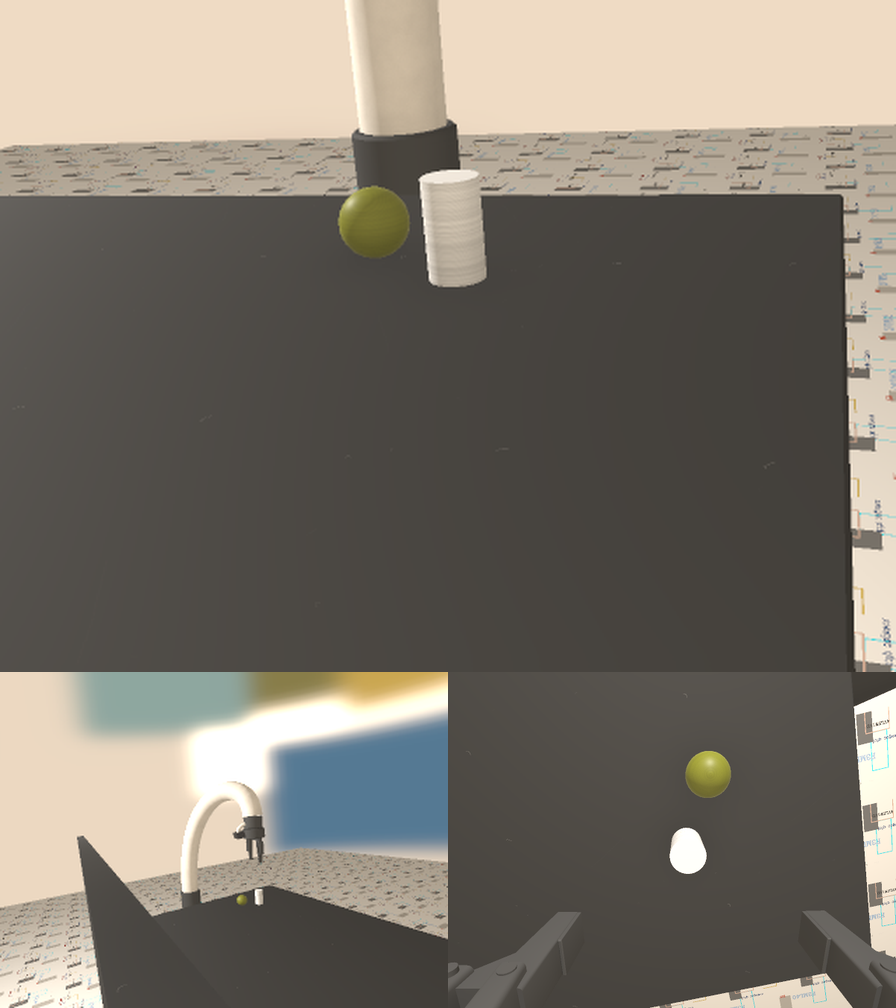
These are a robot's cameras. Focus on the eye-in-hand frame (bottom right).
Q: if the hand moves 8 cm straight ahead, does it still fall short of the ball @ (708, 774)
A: Yep.
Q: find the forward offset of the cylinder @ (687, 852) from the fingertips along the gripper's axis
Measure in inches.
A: 4.6 in.
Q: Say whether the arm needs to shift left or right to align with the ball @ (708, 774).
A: Right.
